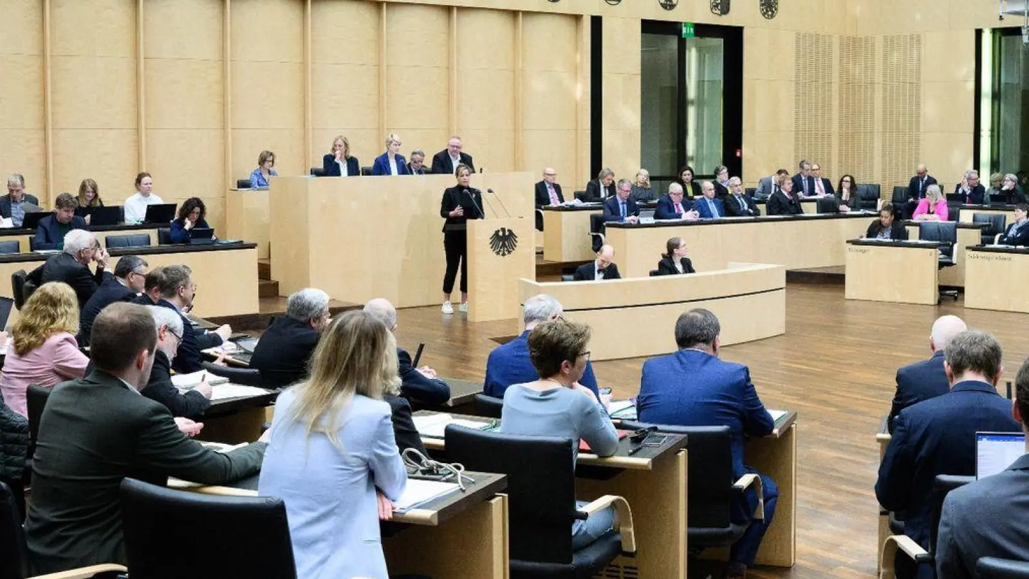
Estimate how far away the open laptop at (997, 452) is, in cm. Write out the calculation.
Edge pixels: (975, 453), (1025, 453)
Physical size ≈ 13.8 cm
Size in pixels = 1025 − 975 = 50 px
Focal length ≈ 1280 px
Depth = focal length × physical size / size in pixels = 1280 × 13.8 / 50 = 353.3 cm
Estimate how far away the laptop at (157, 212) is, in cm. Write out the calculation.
Edge pixels: (145, 213), (176, 213)
Physical size ≈ 29.6 cm
Size in pixels = 176 − 145 = 31 px
Depth = focal length × physical size / size in pixels = 1280 × 29.6 / 31 = 1222.2 cm
